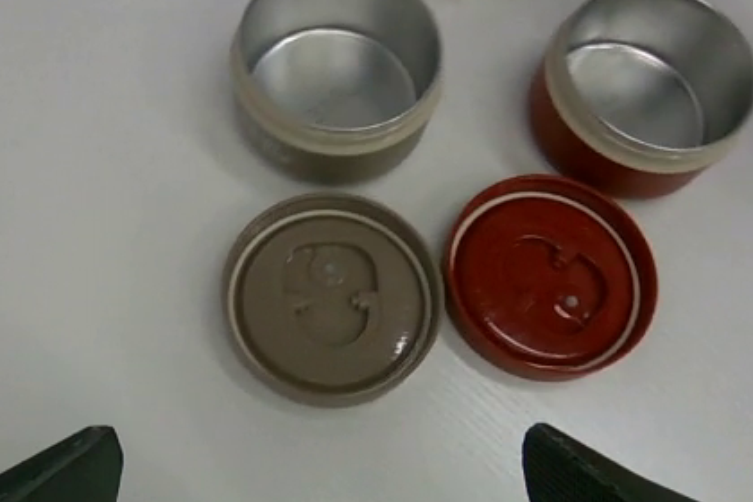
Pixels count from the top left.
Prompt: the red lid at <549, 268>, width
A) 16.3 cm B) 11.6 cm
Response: B)

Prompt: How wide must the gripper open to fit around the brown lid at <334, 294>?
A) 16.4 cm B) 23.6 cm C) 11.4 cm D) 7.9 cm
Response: C)

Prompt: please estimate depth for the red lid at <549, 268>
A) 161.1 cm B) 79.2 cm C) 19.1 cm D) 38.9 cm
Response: D)

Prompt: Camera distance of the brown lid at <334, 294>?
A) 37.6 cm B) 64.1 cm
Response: A)

